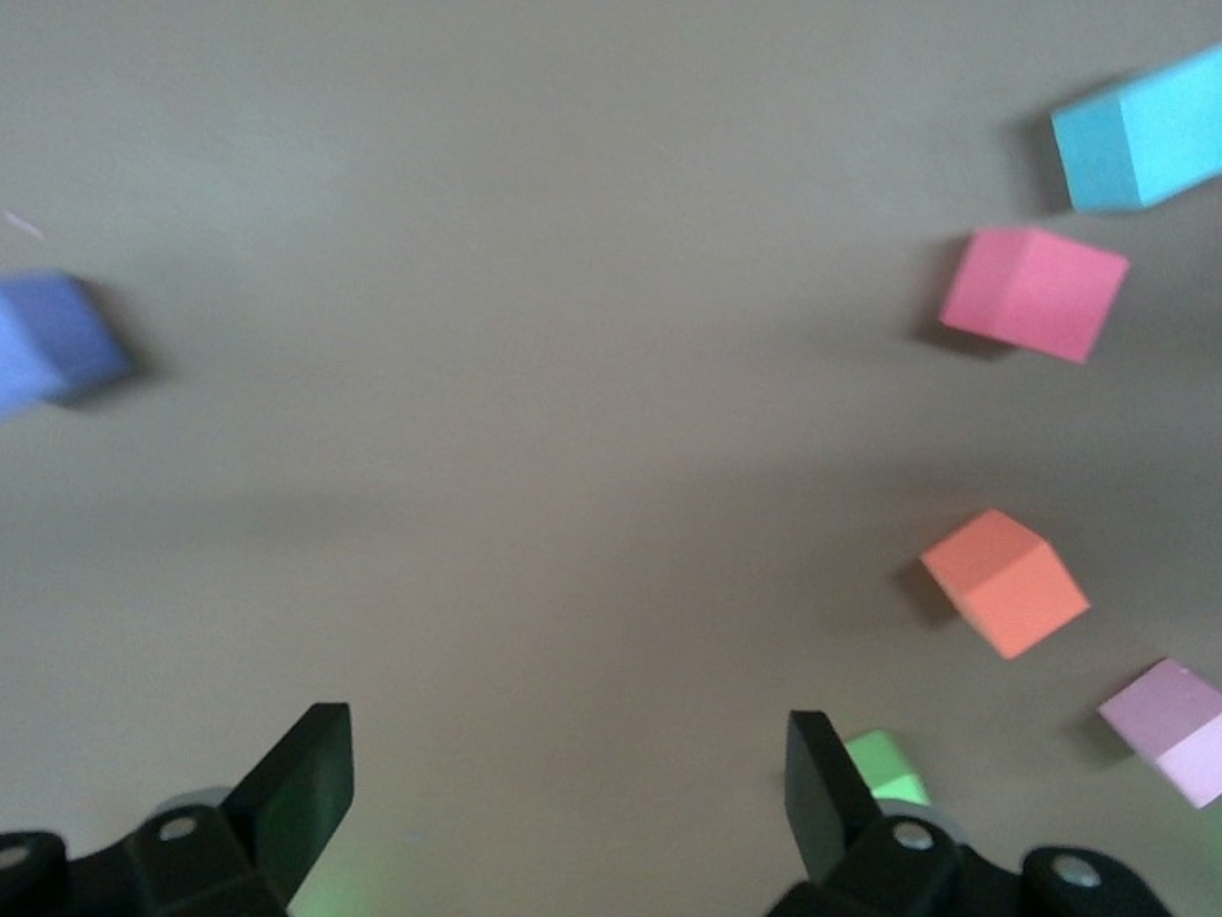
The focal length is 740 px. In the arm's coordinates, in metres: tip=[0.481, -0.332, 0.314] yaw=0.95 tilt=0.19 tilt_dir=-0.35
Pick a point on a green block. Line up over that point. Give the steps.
Green block: at (881, 759)
Spot straight below the gripper: (574, 432)
Gap right in the image ~ 0.209 m
Gap up in the image ~ -0.237 m
Image right, in the arm's axes = (cos(yaw), sin(yaw)) = (cos(0.95), sin(0.95)) = (0.582, 0.813)
Image up, in the arm's axes = (-sin(yaw), cos(yaw)) = (-0.813, 0.582)
Move = gap right * image right + gap up * image up = 0.209 * (0.582, 0.813) + (-0.237) * (-0.813, 0.582) = (0.314, 0.032) m
New position = tip + move = (0.481, -0.332) + (0.314, 0.032) = (0.795, -0.300) m
Distance to move = sqrt(0.314**2 + 0.032**2) = 0.316 m
Lined up already (within 0.02 m)? 0.316 >= 0.02, so no
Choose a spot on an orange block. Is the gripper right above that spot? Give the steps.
Orange block: at (999, 572)
Spot straight below the gripper: (574, 432)
Gap right in the image ~ 0.255 m
Gap up in the image ~ -0.081 m
Image right, in the arm's axes = (cos(yaw), sin(yaw)) = (cos(0.95), sin(0.95)) = (0.582, 0.813)
Image up, in the arm's axes = (-sin(yaw), cos(yaw)) = (-0.813, 0.582)
Move = gap right * image right + gap up * image up = 0.255 * (0.582, 0.813) + (-0.081) * (-0.813, 0.582) = (0.214, 0.160) m
New position = tip + move = (0.481, -0.332) + (0.214, 0.160) = (0.695, -0.172) m
Distance to move = sqrt(0.214**2 + 0.160**2) = 0.267 m
Lined up (within 0.02 m)? 0.267 >= 0.02, so no
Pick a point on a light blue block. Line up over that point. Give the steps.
Light blue block: at (1138, 142)
Spot straight below the gripper: (574, 432)
Gap right in the image ~ 0.300 m
Gap up in the image ~ 0.160 m
Image right, in the arm's axes = (cos(yaw), sin(yaw)) = (cos(0.95), sin(0.95)) = (0.582, 0.813)
Image up, in the arm's axes = (-sin(yaw), cos(yaw)) = (-0.813, 0.582)
Move = gap right * image right + gap up * image up = 0.300 * (0.582, 0.813) + 0.160 * (-0.813, 0.582) = (0.045, 0.337) m
New position = tip + move = (0.481, -0.332) + (0.045, 0.337) = (0.526, 0.005) m
Distance to move = sqrt(0.045**2 + 0.337**2) = 0.340 m
Lined up already (within 0.02 m)? 0.340 >= 0.02, so no
